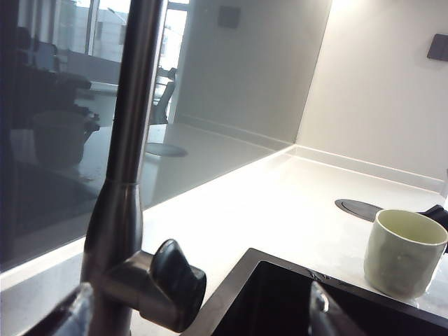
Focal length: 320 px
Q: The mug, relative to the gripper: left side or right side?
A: right
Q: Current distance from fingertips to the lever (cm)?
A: around 8.6 cm
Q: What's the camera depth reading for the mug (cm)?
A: around 41.1 cm
